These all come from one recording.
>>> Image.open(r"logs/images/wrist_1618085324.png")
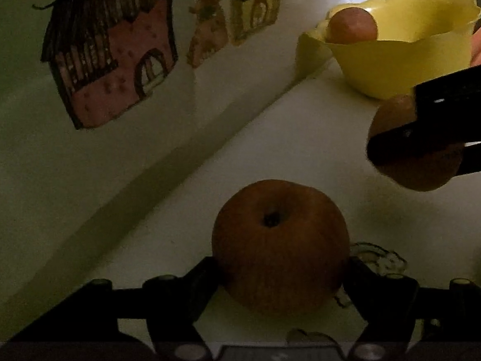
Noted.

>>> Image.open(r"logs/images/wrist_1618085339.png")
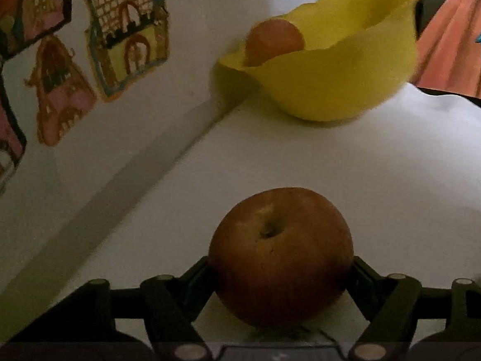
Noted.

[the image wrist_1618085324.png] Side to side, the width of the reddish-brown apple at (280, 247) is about 6.1 cm.
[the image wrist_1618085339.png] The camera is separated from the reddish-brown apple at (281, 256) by 11.6 cm.
